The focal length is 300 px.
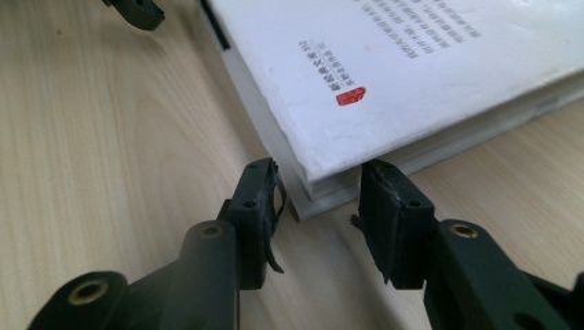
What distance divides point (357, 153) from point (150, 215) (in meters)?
0.08

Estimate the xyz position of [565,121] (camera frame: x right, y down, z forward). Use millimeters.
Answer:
(123, -19, 134)

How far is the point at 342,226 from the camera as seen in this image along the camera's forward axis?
11.0 cm

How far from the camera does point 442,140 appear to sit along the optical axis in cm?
10.6

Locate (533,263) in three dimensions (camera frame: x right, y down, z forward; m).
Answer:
(0.085, 0.035, 0.105)

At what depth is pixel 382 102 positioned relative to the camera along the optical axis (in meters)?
0.09

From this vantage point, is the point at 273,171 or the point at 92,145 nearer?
the point at 273,171

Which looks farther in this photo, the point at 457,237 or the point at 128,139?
the point at 128,139

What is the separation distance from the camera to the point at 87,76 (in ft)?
0.49

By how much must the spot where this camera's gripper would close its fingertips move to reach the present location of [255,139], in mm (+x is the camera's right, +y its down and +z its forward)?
(-24, -17, 17)

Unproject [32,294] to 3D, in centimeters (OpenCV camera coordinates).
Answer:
(-8.6, 4.3, 9.9)

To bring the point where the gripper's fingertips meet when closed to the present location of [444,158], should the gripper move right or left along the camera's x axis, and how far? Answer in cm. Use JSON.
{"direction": "right", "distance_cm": 5.0}

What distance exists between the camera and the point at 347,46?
0.343ft

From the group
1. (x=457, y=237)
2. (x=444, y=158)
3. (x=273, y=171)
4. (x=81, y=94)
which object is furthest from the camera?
(x=81, y=94)

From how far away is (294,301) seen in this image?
0.10m

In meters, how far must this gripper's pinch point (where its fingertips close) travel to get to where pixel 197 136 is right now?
0.06

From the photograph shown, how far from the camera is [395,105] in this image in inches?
3.59

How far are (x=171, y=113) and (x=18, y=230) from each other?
0.07m

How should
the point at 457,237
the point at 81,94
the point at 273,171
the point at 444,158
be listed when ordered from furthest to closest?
the point at 81,94 → the point at 444,158 → the point at 273,171 → the point at 457,237

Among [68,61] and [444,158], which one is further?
[68,61]

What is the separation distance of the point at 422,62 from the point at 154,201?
0.356 ft

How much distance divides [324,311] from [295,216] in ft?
0.10

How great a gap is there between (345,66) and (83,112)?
12.0 cm

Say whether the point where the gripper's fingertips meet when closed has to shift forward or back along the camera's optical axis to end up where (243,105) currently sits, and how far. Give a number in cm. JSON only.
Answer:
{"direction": "forward", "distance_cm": 2.6}

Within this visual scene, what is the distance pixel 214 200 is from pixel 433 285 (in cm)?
7.9

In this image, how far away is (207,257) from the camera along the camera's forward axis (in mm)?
58

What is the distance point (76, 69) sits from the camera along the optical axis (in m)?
0.15
